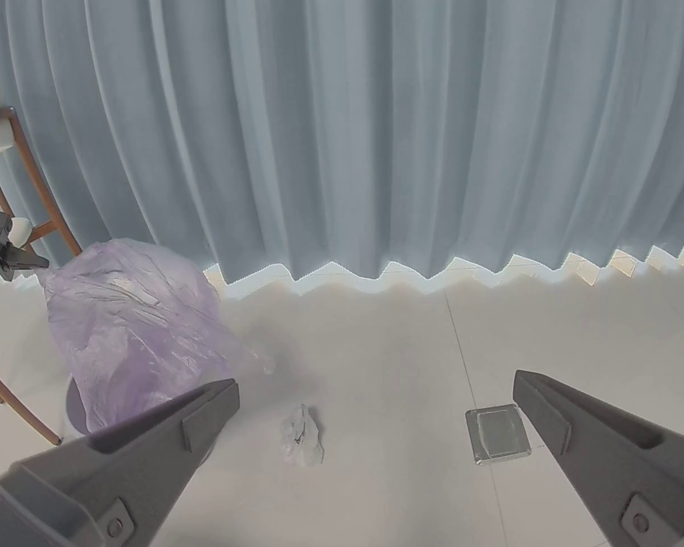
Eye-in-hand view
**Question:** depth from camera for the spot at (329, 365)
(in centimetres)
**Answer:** roughly 65.8 cm

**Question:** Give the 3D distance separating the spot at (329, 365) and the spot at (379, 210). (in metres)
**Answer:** roughly 0.383 m

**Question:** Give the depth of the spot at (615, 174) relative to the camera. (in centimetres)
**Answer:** roughly 51.9 cm

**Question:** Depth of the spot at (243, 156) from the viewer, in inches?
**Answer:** roughly 27.3 in

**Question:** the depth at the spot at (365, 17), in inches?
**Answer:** roughly 16.1 in

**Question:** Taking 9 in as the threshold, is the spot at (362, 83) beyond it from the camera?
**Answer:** yes

